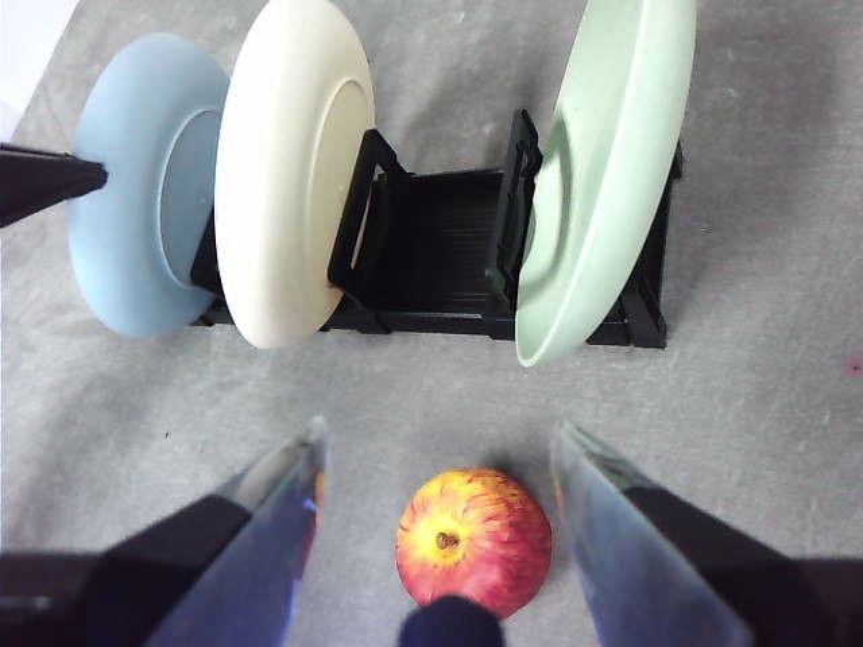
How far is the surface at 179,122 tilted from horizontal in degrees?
approx. 75°
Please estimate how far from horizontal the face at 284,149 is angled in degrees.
approx. 87°
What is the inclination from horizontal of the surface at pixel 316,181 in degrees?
approx. 63°
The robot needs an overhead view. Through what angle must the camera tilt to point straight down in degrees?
approx. 35°
